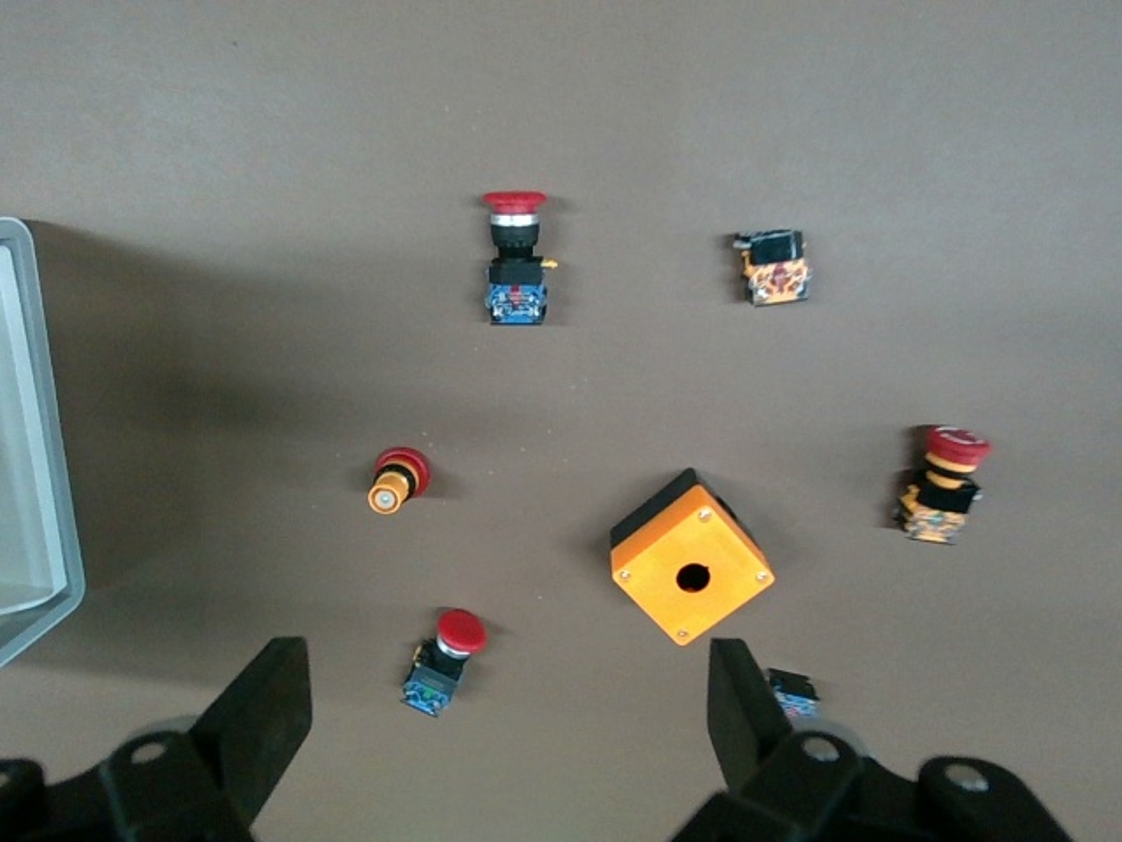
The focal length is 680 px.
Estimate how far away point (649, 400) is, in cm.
45.9
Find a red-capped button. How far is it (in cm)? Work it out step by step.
Pixel: (461, 630)
Edge pixels: (439, 631), (484, 631)
Apparent span = 484 - 439 = 45 px
True span ≈ 3.4 cm
Depth = focal length * true span / apparent span = 680 * 3.4 / 45 = 51.4 cm
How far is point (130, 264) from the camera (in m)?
0.441
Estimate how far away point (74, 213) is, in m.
0.432
